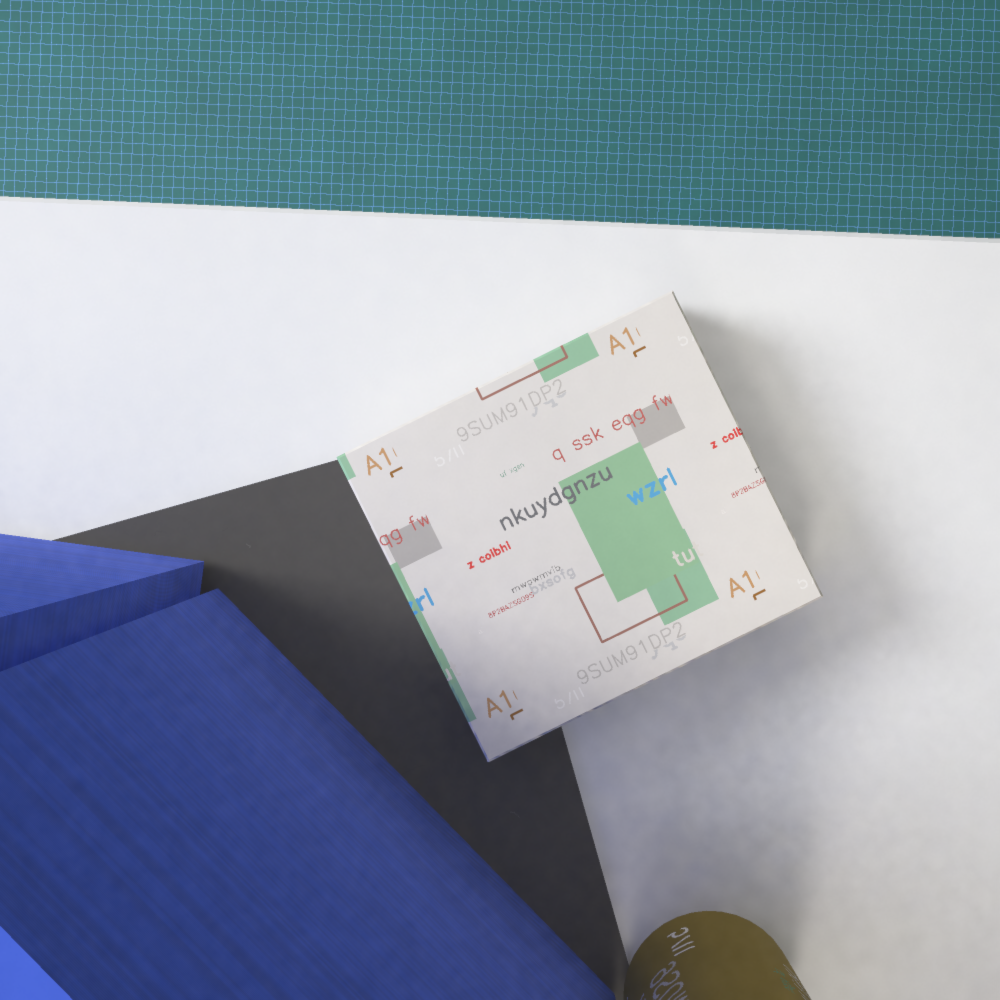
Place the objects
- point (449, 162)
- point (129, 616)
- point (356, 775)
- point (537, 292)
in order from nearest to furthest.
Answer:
point (129, 616) < point (356, 775) < point (537, 292) < point (449, 162)

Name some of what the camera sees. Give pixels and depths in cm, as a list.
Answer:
- box (580, 526): 43.5 cm

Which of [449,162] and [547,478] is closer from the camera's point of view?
[547,478]

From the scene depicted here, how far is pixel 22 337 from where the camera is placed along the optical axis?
0.466 metres

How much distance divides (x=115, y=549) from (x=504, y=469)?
0.142m

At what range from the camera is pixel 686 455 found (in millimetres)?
434

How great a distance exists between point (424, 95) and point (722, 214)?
319 millimetres

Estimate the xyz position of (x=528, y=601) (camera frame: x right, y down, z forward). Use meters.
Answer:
(0.009, 0.034, 0.435)

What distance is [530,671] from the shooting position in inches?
17.14

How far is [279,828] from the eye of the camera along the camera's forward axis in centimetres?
32.1

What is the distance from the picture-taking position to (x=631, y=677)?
0.435 meters

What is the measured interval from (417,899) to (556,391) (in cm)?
16.8

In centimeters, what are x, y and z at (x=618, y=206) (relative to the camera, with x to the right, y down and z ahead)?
(11.8, -29.2, 130.5)

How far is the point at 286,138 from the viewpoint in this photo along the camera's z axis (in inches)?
51.31

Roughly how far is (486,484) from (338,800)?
0.115m

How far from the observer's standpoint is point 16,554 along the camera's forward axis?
0.400 m

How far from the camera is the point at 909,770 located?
46.8 cm

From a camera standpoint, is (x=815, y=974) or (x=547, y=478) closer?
(x=547, y=478)
